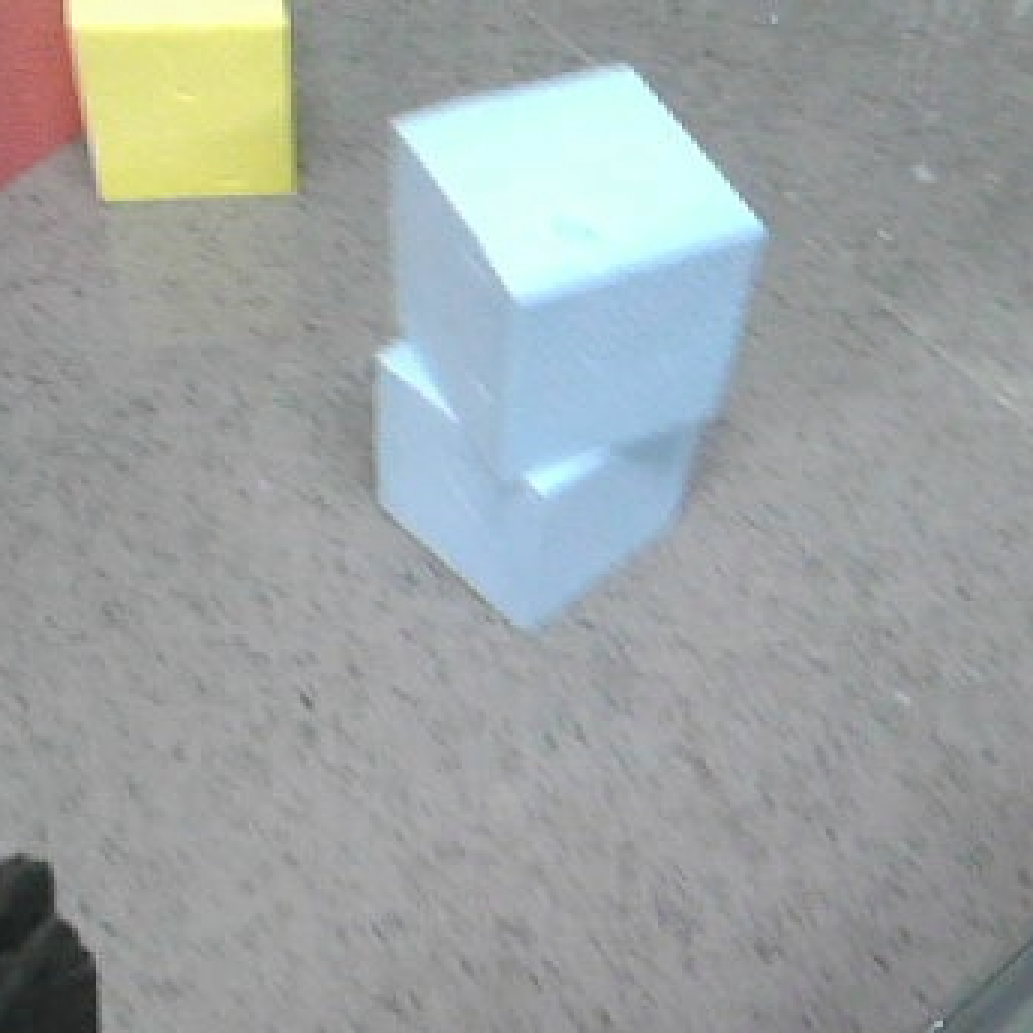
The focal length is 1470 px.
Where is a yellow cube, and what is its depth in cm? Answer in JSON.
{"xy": [184, 88], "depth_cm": 43.7}
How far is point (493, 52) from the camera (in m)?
0.54
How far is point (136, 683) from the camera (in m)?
0.37
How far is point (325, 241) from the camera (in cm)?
46.9
